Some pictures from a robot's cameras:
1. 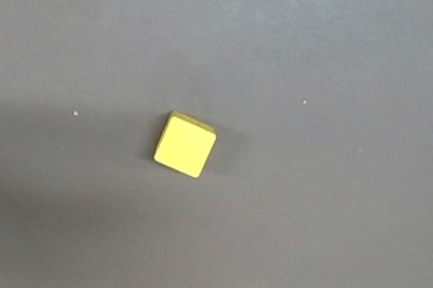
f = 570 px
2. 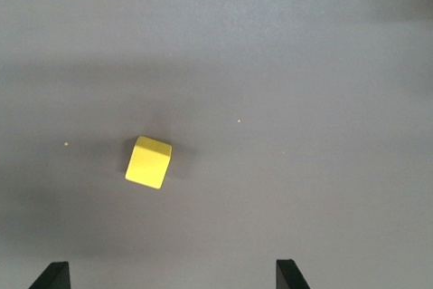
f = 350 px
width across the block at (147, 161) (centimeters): 5.2
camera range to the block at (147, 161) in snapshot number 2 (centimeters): 45.5
